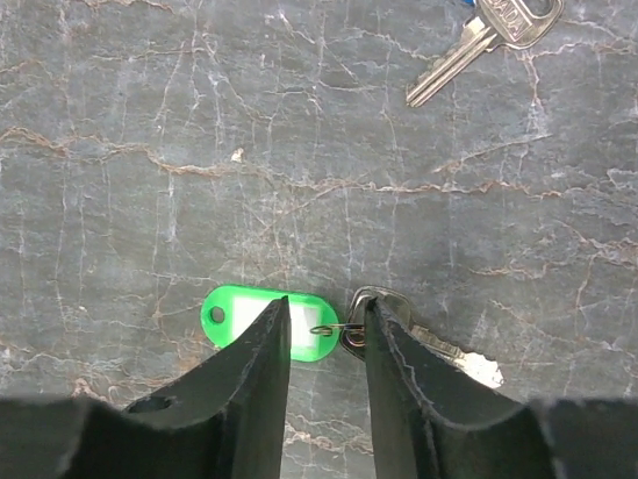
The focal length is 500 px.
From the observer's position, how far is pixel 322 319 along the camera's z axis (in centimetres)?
16.3

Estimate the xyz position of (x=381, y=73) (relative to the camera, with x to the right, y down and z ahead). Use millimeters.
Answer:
(20, -53, 162)

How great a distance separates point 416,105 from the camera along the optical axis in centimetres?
15.8

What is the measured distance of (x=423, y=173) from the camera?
0.521 feet

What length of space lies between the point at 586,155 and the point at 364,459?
4.69 inches

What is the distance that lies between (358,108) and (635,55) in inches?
3.25

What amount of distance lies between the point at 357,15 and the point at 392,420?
13.1cm

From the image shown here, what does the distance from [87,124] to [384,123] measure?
0.108m

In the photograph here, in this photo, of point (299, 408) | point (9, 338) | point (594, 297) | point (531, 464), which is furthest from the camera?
point (9, 338)

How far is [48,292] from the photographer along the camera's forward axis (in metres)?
0.191

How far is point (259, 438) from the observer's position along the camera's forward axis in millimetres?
83

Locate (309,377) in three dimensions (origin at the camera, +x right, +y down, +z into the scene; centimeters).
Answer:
(-0.3, 4.6, 16.8)

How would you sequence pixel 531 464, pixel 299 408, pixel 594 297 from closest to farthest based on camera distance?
1. pixel 531 464
2. pixel 594 297
3. pixel 299 408

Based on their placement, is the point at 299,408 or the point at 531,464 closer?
the point at 531,464

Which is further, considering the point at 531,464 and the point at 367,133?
the point at 367,133

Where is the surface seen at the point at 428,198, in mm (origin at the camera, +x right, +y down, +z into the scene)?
(35, -13, 159)

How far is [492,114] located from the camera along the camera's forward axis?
15.4cm

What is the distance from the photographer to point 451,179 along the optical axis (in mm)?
157

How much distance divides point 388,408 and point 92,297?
0.457 feet

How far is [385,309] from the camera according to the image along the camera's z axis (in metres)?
0.133

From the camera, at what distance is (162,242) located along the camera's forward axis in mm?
180

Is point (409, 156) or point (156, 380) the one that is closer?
point (409, 156)

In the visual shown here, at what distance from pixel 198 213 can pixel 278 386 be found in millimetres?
87
